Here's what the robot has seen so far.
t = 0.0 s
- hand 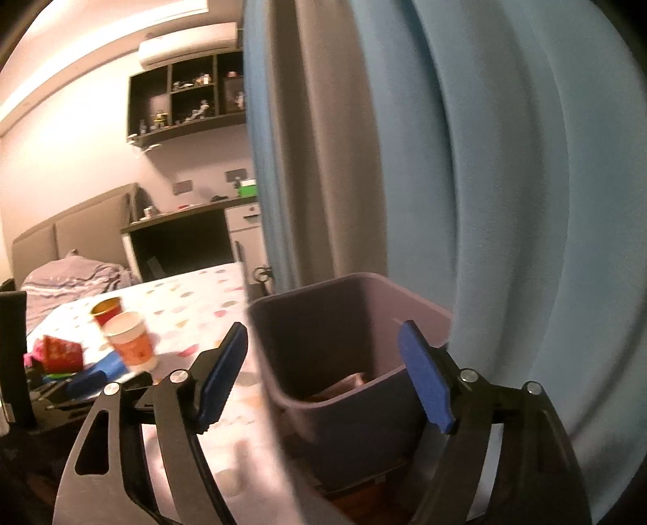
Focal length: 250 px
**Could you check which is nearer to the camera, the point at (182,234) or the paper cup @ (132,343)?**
the paper cup @ (132,343)

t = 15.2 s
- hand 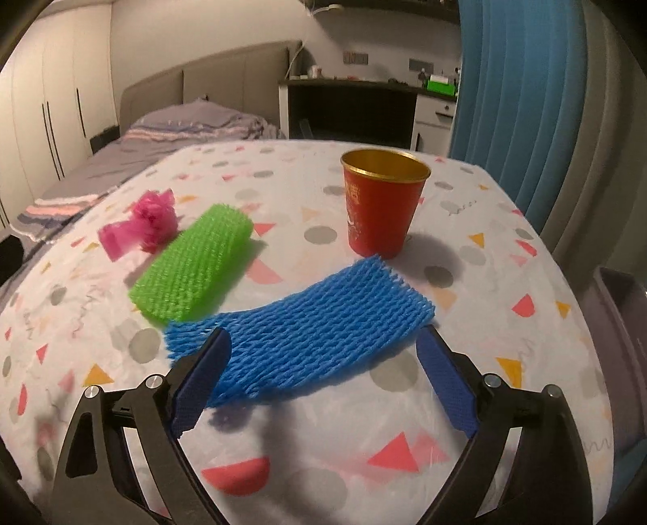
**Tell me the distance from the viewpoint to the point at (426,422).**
113 millimetres

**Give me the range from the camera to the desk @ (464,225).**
266 millimetres

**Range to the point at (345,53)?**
1248 millimetres

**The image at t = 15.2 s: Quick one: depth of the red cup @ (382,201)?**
175 millimetres

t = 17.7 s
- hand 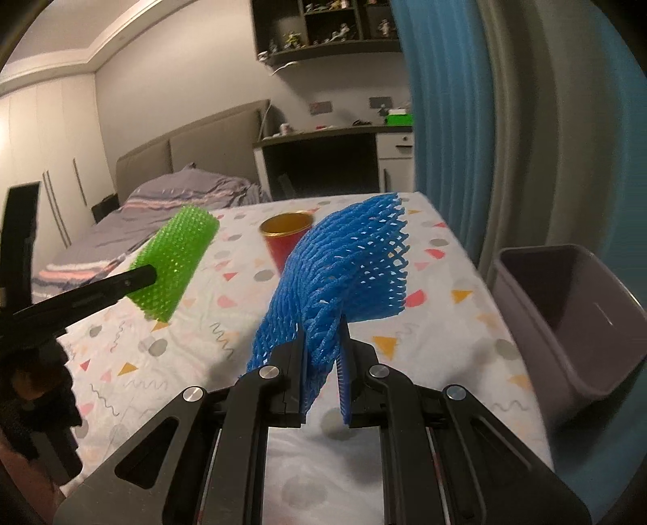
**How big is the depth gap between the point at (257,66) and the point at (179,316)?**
1134 millimetres

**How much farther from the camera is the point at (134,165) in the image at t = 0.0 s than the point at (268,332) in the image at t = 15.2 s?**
1322 millimetres

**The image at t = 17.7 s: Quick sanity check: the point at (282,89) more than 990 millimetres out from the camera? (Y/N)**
Y

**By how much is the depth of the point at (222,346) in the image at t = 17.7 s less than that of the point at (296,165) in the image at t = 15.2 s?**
138 millimetres

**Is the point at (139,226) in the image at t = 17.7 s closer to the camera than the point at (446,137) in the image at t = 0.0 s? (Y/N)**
N

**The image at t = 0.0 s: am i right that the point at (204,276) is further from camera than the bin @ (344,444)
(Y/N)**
Y

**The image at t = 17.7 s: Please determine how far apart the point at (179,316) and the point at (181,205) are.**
1373 millimetres

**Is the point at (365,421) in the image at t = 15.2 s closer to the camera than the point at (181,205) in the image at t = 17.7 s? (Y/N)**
Y

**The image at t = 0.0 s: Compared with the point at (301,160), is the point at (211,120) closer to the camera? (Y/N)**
N

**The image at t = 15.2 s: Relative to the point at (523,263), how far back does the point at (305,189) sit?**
102 millimetres

